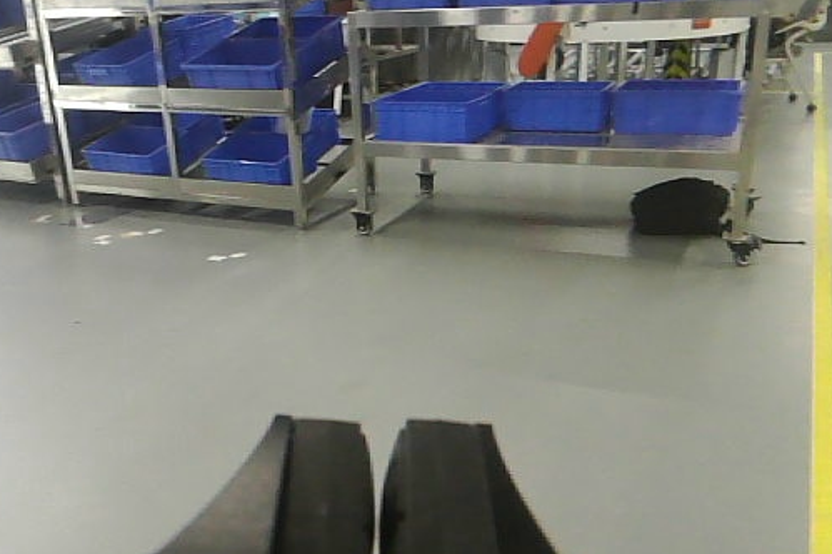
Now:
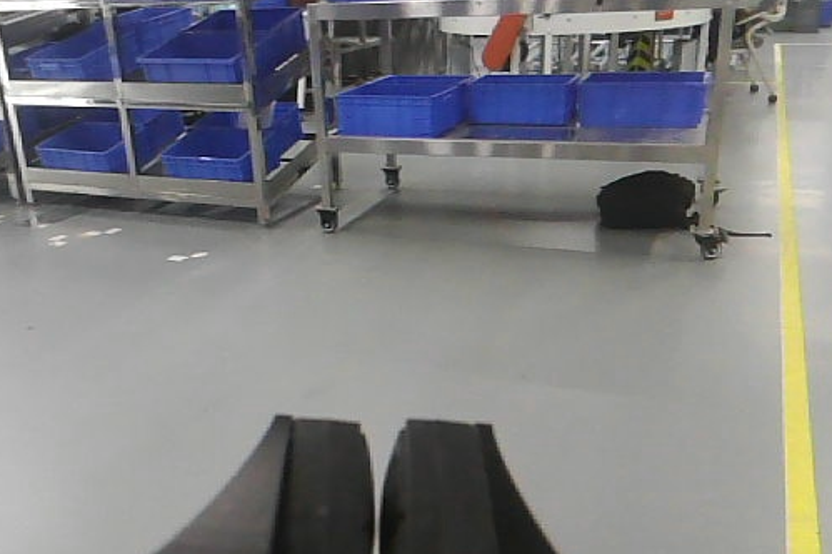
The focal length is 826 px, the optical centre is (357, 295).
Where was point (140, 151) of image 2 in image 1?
[182, 154]
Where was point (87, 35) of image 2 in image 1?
[133, 42]
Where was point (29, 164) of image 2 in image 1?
[75, 166]
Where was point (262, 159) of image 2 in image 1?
[300, 163]
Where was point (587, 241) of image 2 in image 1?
[621, 246]
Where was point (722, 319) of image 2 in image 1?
[754, 325]
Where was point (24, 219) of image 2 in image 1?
[69, 219]
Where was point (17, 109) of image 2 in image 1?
[65, 113]
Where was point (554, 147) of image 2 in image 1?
[588, 153]
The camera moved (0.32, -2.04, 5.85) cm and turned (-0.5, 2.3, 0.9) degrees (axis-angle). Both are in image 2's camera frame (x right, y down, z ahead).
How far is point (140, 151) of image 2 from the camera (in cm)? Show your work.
Same point in image 1: (182, 154)
Lens distortion: small
Without the rotation = (182, 154) rotated by (0.5, -2.3, -0.9) degrees = (144, 148)
Parallax in x = 144 - 140 = 4 px, too small to triangulate
Depth ≈ 339.7 cm
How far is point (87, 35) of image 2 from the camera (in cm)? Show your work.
Same point in image 1: (133, 42)
Lens distortion: small
Without the rotation = (133, 42) rotated by (0.5, -2.3, -0.9) degrees = (92, 35)
Parallax in x = 92 - 87 = 5 px, too small to triangulate
Depth ≈ 350.2 cm
